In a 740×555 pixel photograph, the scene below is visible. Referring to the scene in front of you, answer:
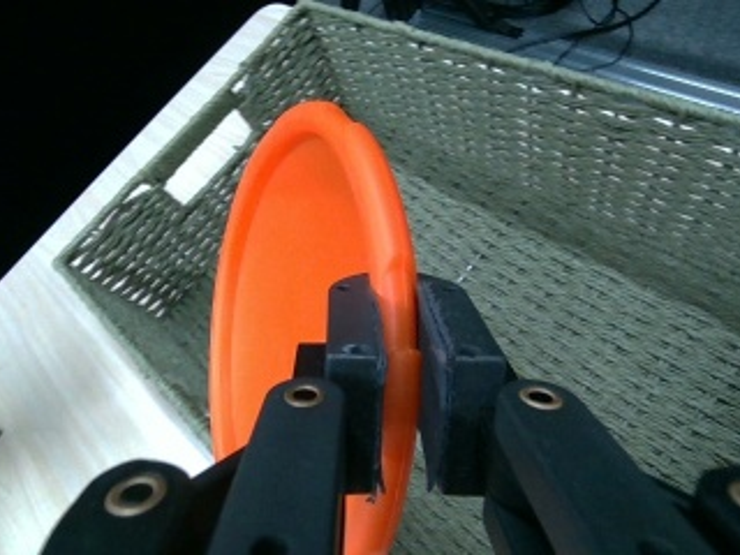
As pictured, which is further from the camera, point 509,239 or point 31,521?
point 31,521

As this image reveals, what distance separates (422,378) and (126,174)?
0.55m

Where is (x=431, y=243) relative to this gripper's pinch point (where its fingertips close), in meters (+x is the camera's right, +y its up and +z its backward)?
(0.042, 0.031, -0.263)

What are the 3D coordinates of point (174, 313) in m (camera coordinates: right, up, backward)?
(-0.166, -0.030, -0.416)

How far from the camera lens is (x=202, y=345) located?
39.5 centimetres

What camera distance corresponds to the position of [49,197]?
811mm

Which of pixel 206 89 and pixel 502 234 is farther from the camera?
pixel 206 89

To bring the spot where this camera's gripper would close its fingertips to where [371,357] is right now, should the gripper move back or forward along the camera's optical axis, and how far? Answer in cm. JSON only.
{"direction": "back", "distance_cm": 3.8}

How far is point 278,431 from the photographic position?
6.2cm

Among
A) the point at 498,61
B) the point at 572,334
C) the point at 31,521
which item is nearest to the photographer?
the point at 498,61

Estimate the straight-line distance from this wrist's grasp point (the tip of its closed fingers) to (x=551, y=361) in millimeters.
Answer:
233

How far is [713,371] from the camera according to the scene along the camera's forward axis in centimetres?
28.6

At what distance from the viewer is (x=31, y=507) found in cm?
38.7

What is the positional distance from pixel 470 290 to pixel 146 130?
42.7cm

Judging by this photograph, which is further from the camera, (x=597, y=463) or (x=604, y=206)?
(x=604, y=206)

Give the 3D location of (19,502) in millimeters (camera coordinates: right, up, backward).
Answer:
(-287, -185, -393)

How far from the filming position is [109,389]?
41.6 centimetres

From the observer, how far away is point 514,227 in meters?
0.36

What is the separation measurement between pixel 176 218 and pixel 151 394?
146 millimetres

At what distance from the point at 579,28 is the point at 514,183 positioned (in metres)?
1.22

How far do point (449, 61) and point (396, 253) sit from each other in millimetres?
253

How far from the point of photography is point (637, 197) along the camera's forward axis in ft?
0.98

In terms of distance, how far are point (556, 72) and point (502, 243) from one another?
0.406 ft

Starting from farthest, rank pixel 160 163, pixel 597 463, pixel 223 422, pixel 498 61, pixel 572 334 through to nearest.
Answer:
1. pixel 160 163
2. pixel 572 334
3. pixel 498 61
4. pixel 223 422
5. pixel 597 463

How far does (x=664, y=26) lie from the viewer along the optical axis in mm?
1321

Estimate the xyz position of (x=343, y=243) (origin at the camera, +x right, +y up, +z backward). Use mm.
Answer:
(-10, 12, -176)

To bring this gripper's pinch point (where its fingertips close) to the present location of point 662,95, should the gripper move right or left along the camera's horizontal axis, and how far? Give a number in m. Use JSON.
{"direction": "right", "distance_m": 0.133}
